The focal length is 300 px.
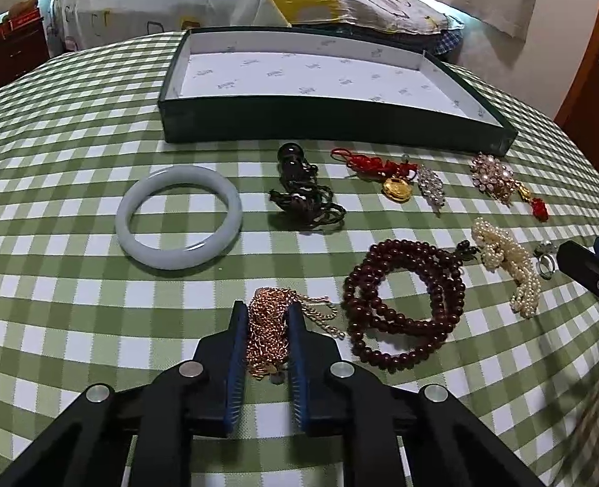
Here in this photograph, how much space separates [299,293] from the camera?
141 millimetres

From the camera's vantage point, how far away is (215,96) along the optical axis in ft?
0.559

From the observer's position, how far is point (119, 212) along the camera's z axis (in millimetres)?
142

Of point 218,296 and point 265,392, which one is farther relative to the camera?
point 218,296

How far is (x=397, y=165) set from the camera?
19.5 centimetres

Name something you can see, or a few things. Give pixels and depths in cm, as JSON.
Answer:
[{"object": "bench", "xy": [21, 338], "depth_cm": 9.6}]

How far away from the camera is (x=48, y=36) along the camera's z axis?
1.144 meters

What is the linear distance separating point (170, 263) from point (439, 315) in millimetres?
131

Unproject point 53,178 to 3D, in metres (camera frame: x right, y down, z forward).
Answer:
(-0.172, -0.046, 0.159)

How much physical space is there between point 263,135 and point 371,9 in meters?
0.753

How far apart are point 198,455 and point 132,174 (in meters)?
0.165

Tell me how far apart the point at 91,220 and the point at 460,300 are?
20.3 centimetres

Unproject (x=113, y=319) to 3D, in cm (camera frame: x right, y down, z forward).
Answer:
(-8.3, 3.5, 11.6)

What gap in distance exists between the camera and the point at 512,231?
19.7cm

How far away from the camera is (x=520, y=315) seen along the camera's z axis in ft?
0.496

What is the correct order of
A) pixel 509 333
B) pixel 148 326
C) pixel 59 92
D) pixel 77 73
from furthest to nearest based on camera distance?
pixel 77 73 → pixel 59 92 → pixel 509 333 → pixel 148 326

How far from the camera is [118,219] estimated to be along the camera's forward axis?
139 millimetres

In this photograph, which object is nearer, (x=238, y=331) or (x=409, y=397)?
(x=409, y=397)
